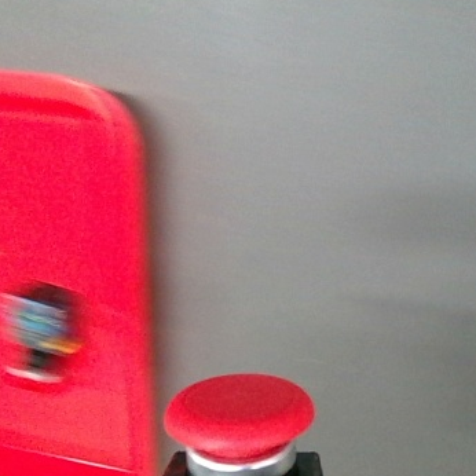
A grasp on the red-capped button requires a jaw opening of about 38 mm.
